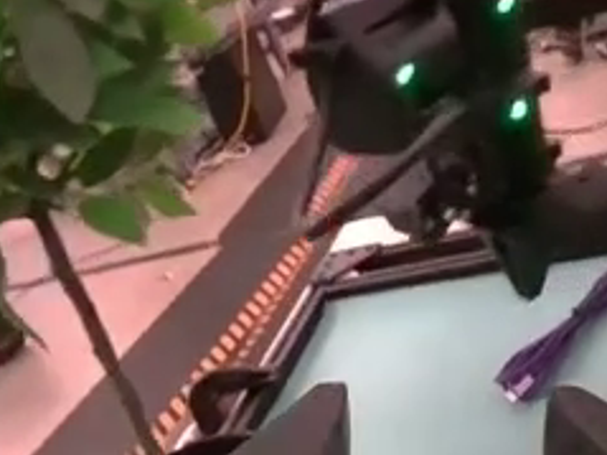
| nearest pick (the spot at (321, 288), the spot at (82, 11)) | the spot at (82, 11) |
| closest between the spot at (206, 415) and the spot at (217, 240) | the spot at (206, 415) |
| the spot at (82, 11) to the spot at (224, 1) straight line | 0.092 m |
